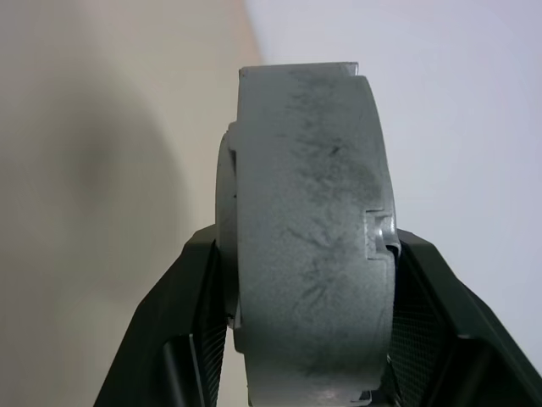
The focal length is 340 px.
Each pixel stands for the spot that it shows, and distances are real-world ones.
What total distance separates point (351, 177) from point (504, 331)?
4.0 centimetres

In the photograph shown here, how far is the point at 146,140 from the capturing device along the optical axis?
173 mm

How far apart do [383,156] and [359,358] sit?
0.041m

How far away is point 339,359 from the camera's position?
0.066m

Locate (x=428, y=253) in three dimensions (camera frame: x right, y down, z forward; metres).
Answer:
(0.034, 0.011, 0.072)

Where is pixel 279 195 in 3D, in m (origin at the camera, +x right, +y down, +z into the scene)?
(0.002, -0.002, 0.066)

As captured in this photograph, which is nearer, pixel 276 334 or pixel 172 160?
pixel 276 334

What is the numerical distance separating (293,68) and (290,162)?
0.029 meters

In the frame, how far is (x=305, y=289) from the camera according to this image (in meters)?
0.063

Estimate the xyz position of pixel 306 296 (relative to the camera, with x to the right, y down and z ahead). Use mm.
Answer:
(7, 17, 63)

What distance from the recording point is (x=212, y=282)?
0.225ft

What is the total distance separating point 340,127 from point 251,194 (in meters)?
0.024

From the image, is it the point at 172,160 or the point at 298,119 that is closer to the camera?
the point at 298,119

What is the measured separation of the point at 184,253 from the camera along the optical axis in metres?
0.074

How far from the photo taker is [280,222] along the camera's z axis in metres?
0.065

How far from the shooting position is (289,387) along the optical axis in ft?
0.232

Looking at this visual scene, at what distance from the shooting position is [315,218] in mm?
65

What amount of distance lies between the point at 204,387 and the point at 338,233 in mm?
40

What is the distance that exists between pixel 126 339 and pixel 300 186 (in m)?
0.044

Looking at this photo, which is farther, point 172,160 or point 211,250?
point 172,160

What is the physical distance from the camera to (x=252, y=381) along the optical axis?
7.0 cm
